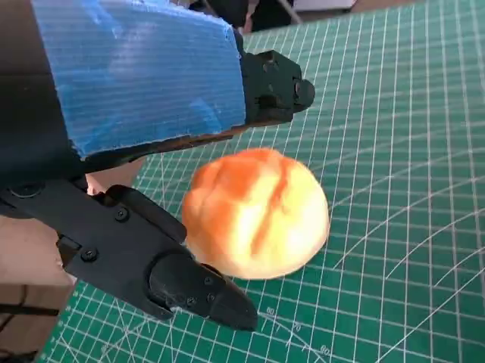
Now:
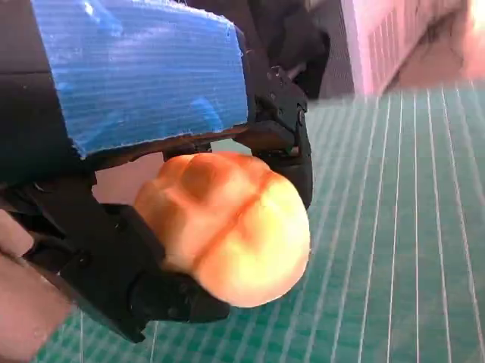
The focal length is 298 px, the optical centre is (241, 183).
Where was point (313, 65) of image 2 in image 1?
out of view
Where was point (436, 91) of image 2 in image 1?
[408, 12]
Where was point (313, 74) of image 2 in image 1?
out of view
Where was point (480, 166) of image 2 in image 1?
[433, 101]
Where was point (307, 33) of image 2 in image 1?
out of view
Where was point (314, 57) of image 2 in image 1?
out of view
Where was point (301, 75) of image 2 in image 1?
out of view
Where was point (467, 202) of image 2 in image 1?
[417, 138]
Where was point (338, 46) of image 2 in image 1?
out of view
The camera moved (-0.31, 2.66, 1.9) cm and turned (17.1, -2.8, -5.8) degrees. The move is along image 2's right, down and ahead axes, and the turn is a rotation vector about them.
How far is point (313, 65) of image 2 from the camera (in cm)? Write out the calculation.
Same point in image 1: out of view, so can't triangulate
Depth ~ 126.1 cm
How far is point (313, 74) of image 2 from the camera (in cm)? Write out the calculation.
Same point in image 1: out of view, so can't triangulate
Depth ~ 129.2 cm
